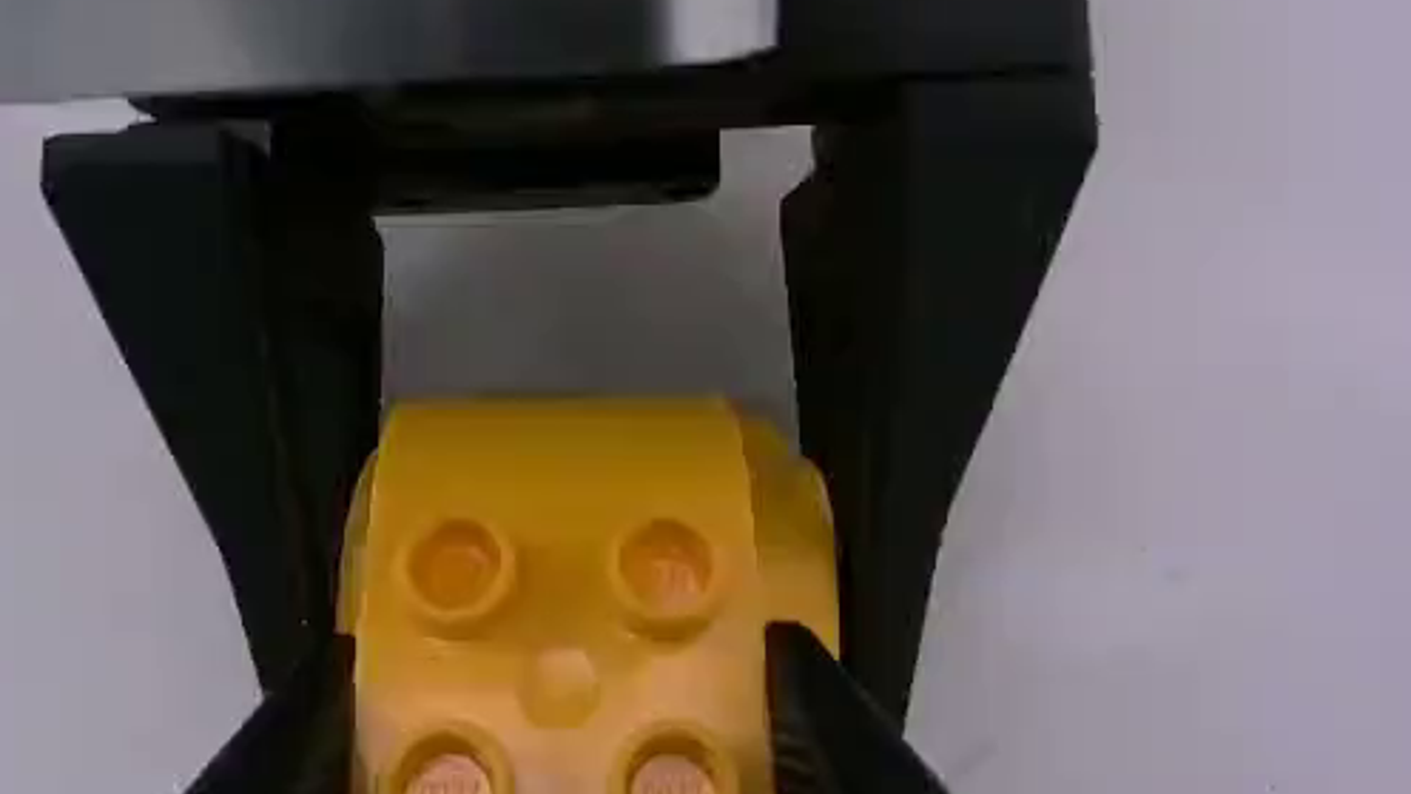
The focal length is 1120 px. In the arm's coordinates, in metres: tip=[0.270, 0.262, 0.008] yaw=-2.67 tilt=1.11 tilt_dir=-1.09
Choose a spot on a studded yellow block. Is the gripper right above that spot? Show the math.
Studded yellow block: at (561, 704)
Going straight down, the gripper lands at: (572, 695)
Error right in the picture ≈ 0.000 m
Error up in the picture ≈ -0.003 m
Picture right, in the arm's axes = (cos(yaw), sin(yaw)) = (cos(-2.67), sin(-2.67)) = (-0.891, -0.454)
Picture up, in the arm's axes = (-sin(yaw), cos(yaw)) = (0.454, -0.891)
Move = error right * picture right + error up * picture up = 0.000 * (-0.891, -0.454) + (-0.003) * (0.454, -0.891) = (-0.001, 0.003) m
New position = tip + move = (0.270, 0.262) + (-0.001, 0.003) = (0.269, 0.265) m
Distance to move = sqrt((-0.001)^2 + 0.003^2) = 0.003 m
Lined up (within 0.02 m)? 0.003 < 0.02, so yes
